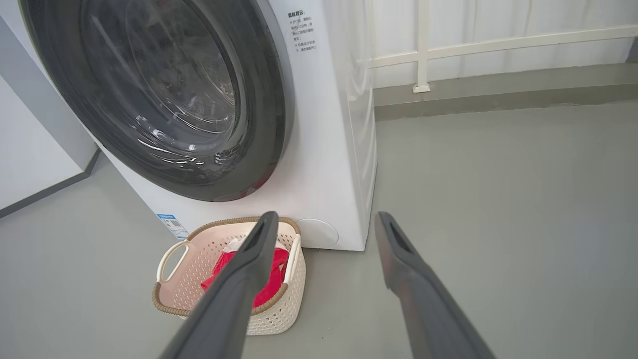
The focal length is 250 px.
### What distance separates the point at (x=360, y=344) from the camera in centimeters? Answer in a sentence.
The point at (x=360, y=344) has a depth from the camera of 48.9cm.

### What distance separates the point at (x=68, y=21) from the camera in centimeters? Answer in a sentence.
The point at (x=68, y=21) has a depth from the camera of 38.6cm.

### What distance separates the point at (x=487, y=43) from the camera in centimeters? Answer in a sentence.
The point at (x=487, y=43) has a depth from the camera of 106.3cm.

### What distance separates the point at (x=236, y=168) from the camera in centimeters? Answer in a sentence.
The point at (x=236, y=168) has a depth from the camera of 46.9cm.

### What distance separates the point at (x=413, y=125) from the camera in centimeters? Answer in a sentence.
The point at (x=413, y=125) has a depth from the camera of 112.5cm.

